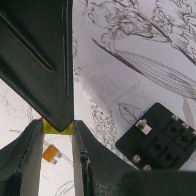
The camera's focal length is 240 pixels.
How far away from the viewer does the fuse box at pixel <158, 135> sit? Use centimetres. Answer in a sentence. Seen from the camera, the fuse box at pixel <158, 135> lies at a depth of 29.6 cm.
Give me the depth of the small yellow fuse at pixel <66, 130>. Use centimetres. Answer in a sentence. Relative to the camera, the small yellow fuse at pixel <66, 130> sits at a depth of 14.7 cm.
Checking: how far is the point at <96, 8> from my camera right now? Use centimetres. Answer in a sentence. The range from the camera to the point at <96, 8> is 41.8 cm.
